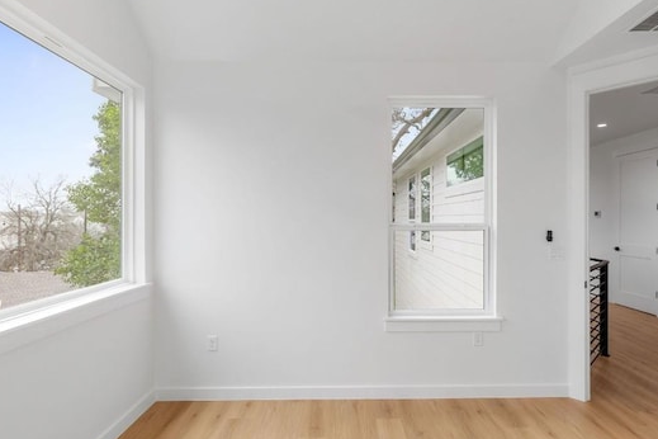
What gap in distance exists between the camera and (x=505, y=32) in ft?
8.69

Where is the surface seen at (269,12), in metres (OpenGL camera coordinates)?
(-0.41, 1.44, -2.65)

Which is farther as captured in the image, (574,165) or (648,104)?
(648,104)

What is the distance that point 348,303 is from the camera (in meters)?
2.92

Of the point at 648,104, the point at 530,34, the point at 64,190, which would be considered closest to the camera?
the point at 64,190

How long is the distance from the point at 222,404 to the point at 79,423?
944 millimetres

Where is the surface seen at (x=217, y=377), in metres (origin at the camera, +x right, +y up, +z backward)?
(-0.84, -1.20, -2.96)

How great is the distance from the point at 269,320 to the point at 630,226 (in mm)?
5682

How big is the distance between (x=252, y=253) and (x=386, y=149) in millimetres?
1298

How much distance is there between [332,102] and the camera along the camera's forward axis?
2910 millimetres

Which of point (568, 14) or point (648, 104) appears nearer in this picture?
point (568, 14)

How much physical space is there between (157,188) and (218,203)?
0.47 meters

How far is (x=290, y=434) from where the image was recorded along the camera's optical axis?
8.05ft

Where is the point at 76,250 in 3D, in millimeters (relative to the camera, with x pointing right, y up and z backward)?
(-1498, -184, -2362)

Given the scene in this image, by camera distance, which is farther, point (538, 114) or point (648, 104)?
point (648, 104)

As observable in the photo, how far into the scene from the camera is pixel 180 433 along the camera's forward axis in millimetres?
2514

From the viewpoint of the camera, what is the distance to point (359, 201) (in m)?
2.91

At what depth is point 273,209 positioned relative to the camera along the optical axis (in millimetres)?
2937

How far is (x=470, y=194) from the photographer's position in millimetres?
2995

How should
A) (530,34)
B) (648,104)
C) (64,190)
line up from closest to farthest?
(64,190) → (530,34) → (648,104)

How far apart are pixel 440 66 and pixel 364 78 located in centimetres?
59

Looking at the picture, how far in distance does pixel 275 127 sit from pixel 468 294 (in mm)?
2023

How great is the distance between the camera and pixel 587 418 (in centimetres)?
252
